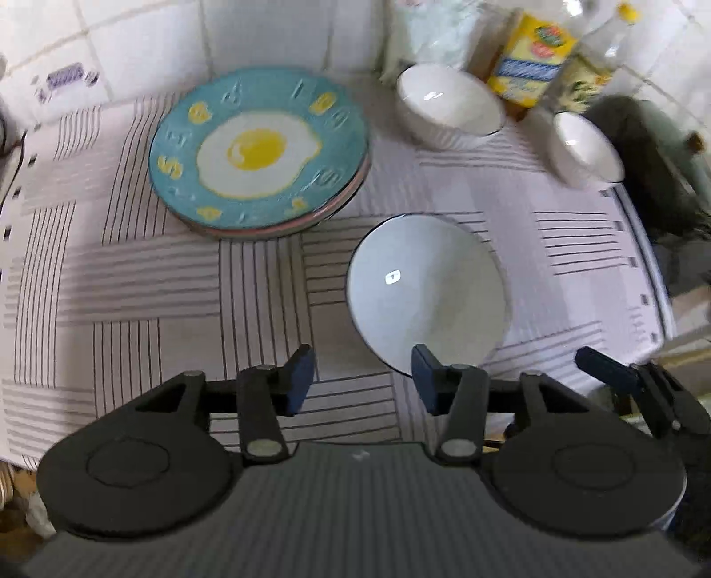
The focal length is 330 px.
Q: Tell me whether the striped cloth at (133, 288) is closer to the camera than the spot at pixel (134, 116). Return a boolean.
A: True
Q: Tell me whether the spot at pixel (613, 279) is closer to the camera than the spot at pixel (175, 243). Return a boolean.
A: False
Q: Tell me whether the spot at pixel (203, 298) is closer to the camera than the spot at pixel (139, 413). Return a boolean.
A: False
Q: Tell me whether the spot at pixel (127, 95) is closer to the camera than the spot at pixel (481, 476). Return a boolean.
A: False
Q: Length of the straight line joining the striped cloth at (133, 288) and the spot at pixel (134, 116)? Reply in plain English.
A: About 0.219 m apart.
